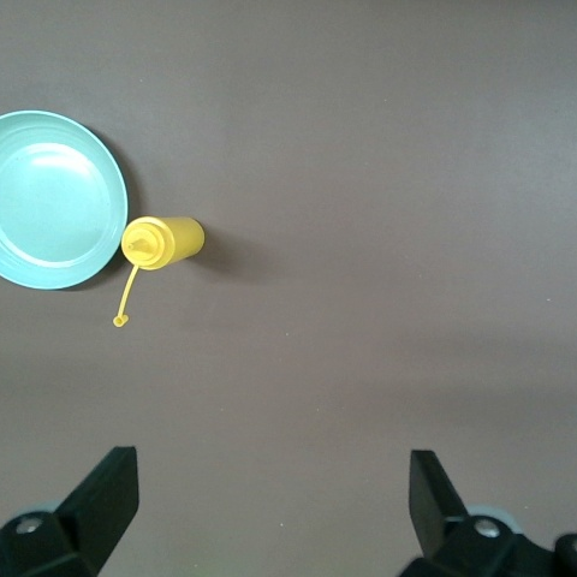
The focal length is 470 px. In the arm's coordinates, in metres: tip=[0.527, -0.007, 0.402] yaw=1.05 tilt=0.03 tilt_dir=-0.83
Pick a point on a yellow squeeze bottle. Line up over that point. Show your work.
Yellow squeeze bottle: at (154, 243)
Where the gripper would land: (298, 293)
Error right in the picture ~ -0.123 m
Error up in the picture ~ 0.068 m
Picture right, in the arm's axes = (cos(yaw), sin(yaw)) = (cos(1.05), sin(1.05)) = (0.498, 0.867)
Picture up, in the arm's axes = (-sin(yaw), cos(yaw)) = (-0.867, 0.498)
Move = error right * picture right + error up * picture up = -0.123 * (0.498, 0.867) + 0.068 * (-0.867, 0.498) = (-0.120, -0.073) m
Target = tip + move = (0.527, -0.007) + (-0.120, -0.073) = (0.407, -0.080) m
Distance to move = sqrt((-0.120)**2 + (-0.073)**2) = 0.140 m
Already lined up (within 0.02 m)? 0.140 >= 0.02, so no
